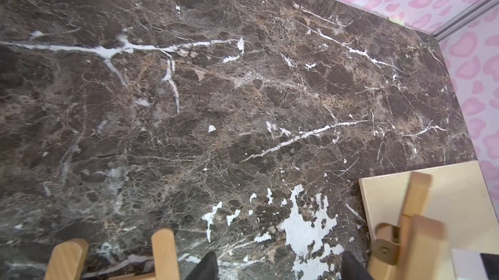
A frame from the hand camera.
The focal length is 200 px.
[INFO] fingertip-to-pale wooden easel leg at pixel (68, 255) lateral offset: left by 16.8cm
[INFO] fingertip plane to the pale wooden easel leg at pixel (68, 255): 4.5cm
